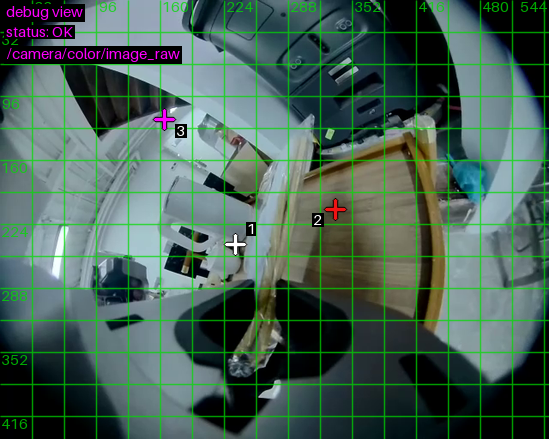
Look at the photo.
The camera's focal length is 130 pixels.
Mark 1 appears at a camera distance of 42.5cm.
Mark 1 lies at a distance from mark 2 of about 33.7cm.
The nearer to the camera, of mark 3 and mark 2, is mark 2.
